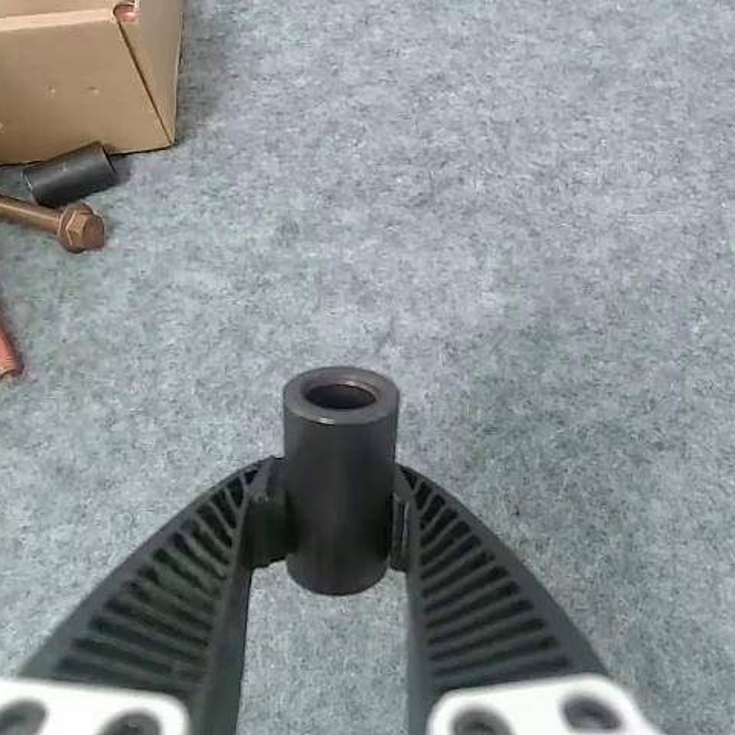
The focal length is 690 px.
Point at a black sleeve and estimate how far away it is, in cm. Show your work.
Position in the image: (339, 467)
Endpoints: (335, 595), (341, 367)
Span in pixels = √((341 − 335)² + (595 − 367)²) = 228 px
Physical span ≈ 4.1 cm
Depth = focal length × physical span / span in pixels = 690 × 4.1 / 228 = 12.4 cm
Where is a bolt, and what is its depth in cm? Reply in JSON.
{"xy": [23, 215], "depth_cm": 28.6}
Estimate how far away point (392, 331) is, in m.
0.269
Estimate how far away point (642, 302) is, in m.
0.271
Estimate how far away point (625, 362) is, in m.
0.260
